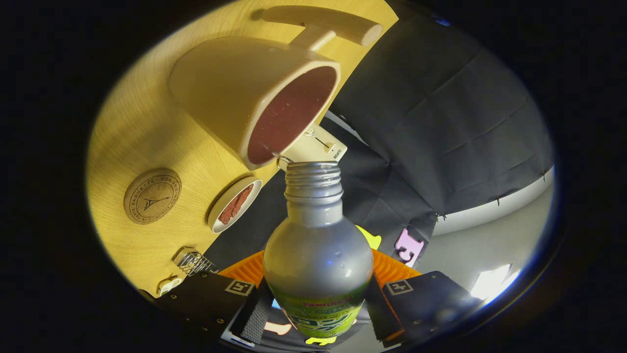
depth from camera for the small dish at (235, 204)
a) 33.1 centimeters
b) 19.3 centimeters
a)
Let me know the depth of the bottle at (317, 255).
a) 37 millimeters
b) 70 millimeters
b)
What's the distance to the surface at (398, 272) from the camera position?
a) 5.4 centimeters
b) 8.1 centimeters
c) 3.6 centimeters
b)
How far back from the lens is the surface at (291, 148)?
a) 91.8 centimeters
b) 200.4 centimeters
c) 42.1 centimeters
c)
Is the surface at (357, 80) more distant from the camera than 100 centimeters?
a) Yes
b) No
b)
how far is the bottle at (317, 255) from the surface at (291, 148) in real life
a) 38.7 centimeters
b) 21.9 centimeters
a)
